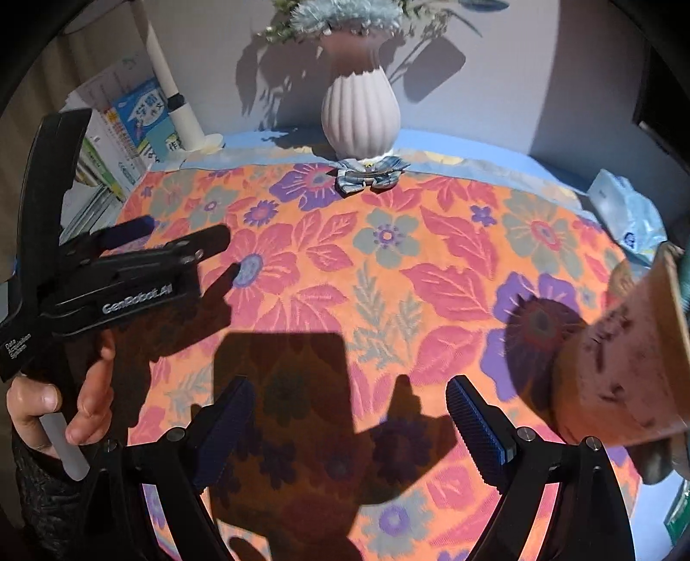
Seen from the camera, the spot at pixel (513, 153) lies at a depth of 30 cm.
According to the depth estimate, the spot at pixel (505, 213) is 22 cm from the camera.
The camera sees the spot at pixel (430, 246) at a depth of 21 cm.
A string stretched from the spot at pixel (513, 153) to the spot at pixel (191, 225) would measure 46 cm.
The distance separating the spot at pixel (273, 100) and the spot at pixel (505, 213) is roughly 43 cm.
